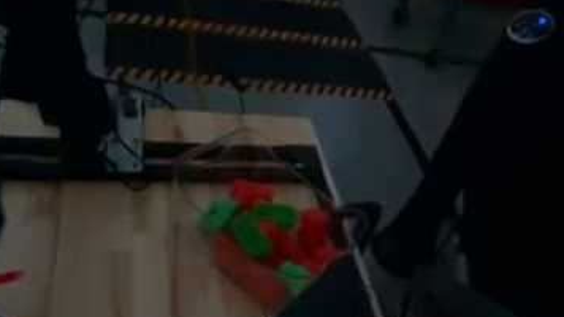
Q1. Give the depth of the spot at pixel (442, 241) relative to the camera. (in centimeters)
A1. 204.5 centimeters

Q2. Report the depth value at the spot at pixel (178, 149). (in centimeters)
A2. 87.9 centimeters

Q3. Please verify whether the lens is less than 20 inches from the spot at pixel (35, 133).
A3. no

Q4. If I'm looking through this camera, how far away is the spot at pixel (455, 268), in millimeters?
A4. 2028 millimeters

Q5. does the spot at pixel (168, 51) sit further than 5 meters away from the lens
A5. no

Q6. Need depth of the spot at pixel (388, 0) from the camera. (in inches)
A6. 143.9 inches

